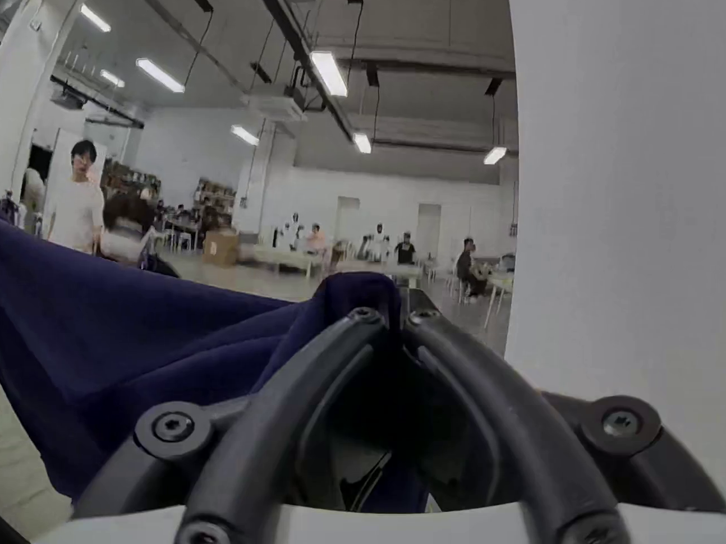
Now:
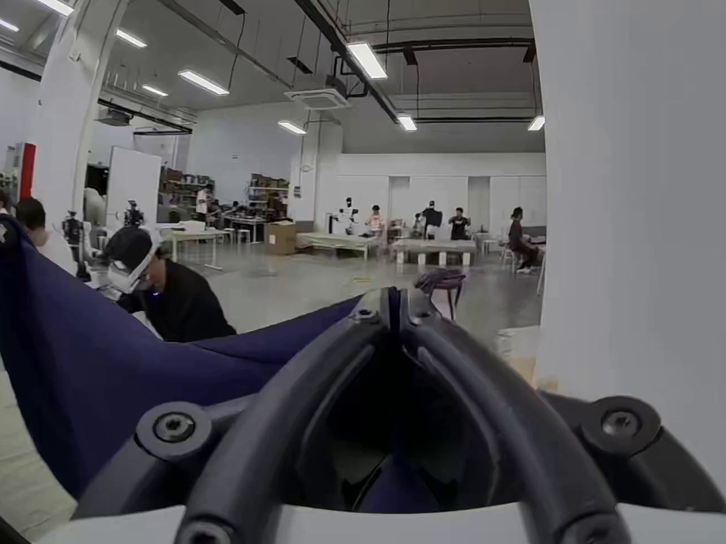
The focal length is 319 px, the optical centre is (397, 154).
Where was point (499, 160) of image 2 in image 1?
[452, 189]
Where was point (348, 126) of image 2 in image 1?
[302, 140]
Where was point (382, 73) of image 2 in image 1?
[343, 90]
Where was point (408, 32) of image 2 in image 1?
[374, 51]
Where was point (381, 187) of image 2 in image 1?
[330, 205]
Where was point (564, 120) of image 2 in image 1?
[547, 141]
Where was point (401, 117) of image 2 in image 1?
[357, 136]
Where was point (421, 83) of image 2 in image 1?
[380, 105]
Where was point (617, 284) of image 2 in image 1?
[619, 330]
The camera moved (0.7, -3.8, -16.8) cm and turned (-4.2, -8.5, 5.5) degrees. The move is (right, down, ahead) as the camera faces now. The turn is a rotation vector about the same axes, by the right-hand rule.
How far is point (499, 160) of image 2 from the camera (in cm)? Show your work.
Same point in image 1: (452, 189)
Lens distortion: small
With the camera's turn undone = (452, 189) rotated by (4.2, 8.5, -5.5) degrees = (504, 158)
Parallax in x = 504 − 499 = 5 px, too small to triangulate
Estimated depth ≈ 878.8 cm
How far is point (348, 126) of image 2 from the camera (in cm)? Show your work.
Same point in image 1: (302, 140)
Lens distortion: small
With the camera's turn undone = (302, 140) rotated by (4.2, 8.5, -5.5) degrees = (349, 124)
Parallax in y = 124 − 126 = -2 px, too small to triangulate
Estimated depth ≈ 948.9 cm
